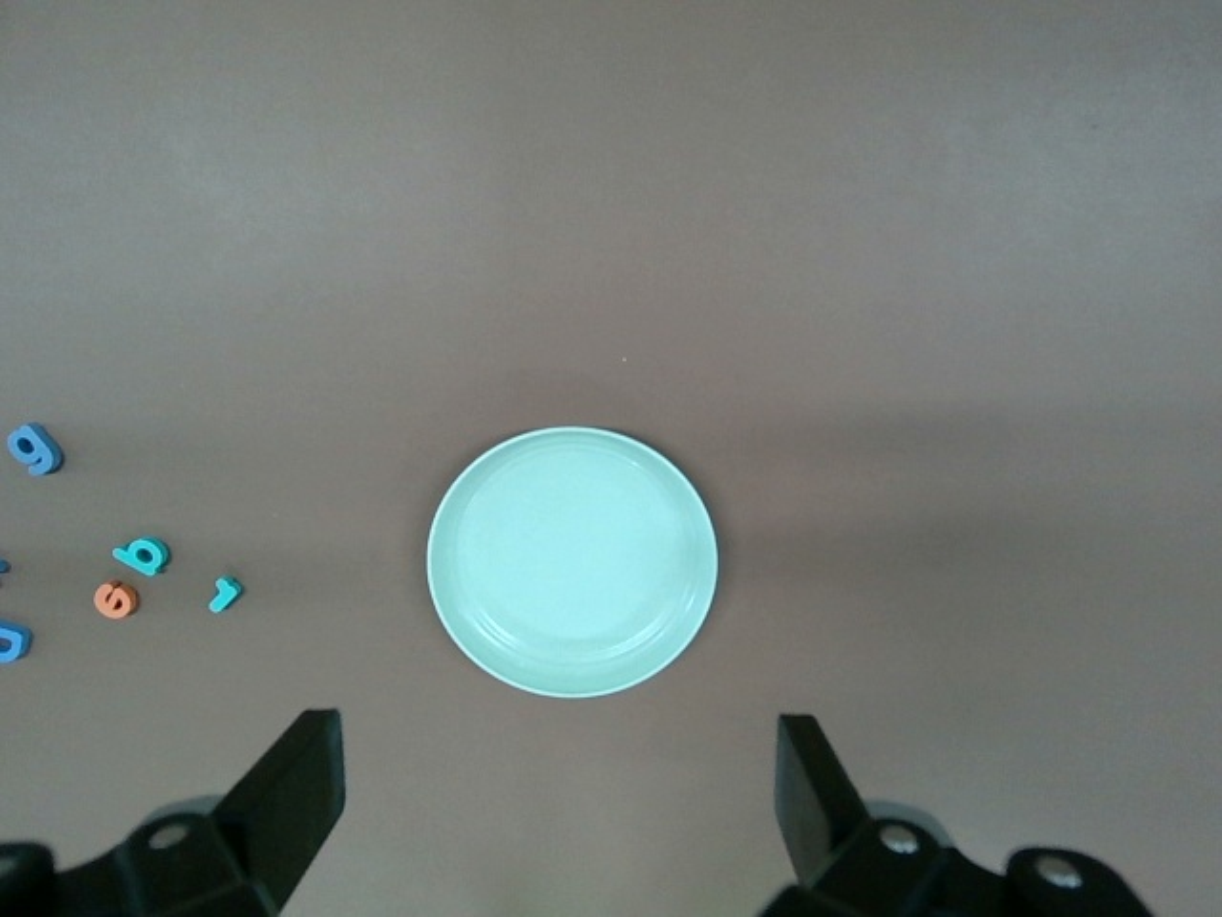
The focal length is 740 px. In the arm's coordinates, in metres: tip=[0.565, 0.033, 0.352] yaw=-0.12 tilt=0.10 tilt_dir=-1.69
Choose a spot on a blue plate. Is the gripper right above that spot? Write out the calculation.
Blue plate: pixel (569, 543)
Where the gripper would land: (594, 442)
Gap right in the image ≈ -0.019 m
Gap up in the image ≈ -0.074 m
Image right, in the arm's axes = (cos(yaw), sin(yaw)) = (cos(-0.12), sin(-0.12)) = (0.993, -0.120)
Image up, in the arm's axes = (-sin(yaw), cos(yaw)) = (0.120, 0.993)
Move = gap right · image right + gap up · image up = -0.019 · (0.993, -0.120) + (-0.074) · (0.120, 0.993) = (-0.028, -0.071) m
Target = tip + move = (0.565, 0.033) + (-0.028, -0.071) = (0.537, -0.038) m
Distance to move = √((-0.028)² + (-0.071)²) = 0.076 m
Lined up (within 0.02 m)? 0.076 ≥ 0.02, so no
